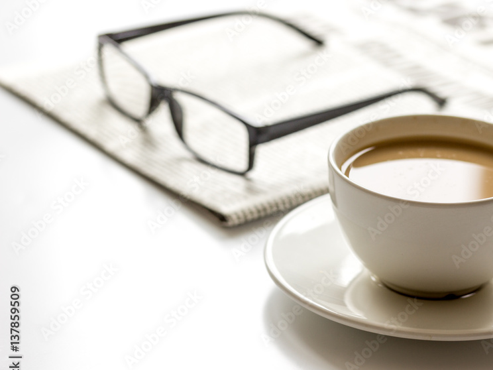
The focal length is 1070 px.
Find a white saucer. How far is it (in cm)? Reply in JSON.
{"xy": [397, 314], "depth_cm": 44.5}
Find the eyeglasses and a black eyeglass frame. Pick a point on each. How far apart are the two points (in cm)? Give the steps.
Eyeglasses: at (201, 111), depth ≈ 63.0 cm
Black eyeglass frame: at (251, 130), depth ≈ 55.8 cm
Difference across the image ≈ 3.8 cm
Depth difference = 63.0 - 55.8 = 7.2 cm
Distance = √(difference across the image² + depth difference²) = √(3.8² + 7.2²) = 8.1 cm
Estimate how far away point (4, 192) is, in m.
0.557
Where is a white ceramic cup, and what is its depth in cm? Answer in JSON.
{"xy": [436, 228], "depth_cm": 42.9}
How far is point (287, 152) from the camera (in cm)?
59.1
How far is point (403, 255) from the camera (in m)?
0.439
